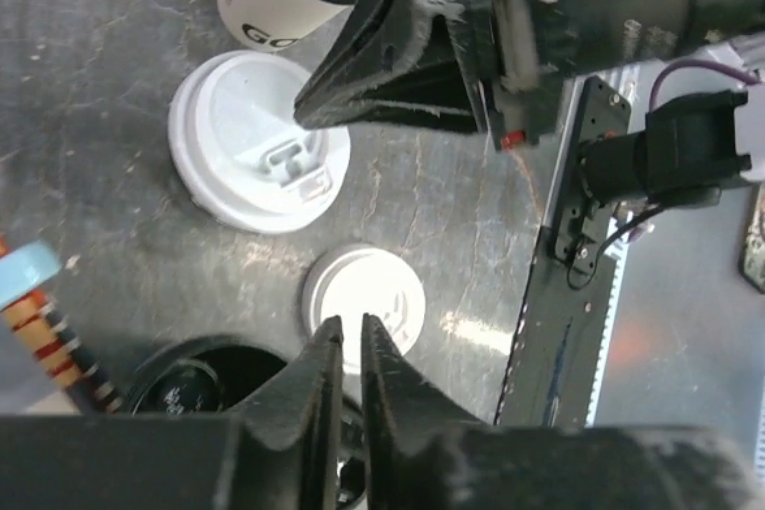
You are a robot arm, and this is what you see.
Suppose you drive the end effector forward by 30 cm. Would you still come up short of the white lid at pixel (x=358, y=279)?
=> No.
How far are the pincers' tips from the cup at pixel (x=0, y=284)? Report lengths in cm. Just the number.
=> 13.9
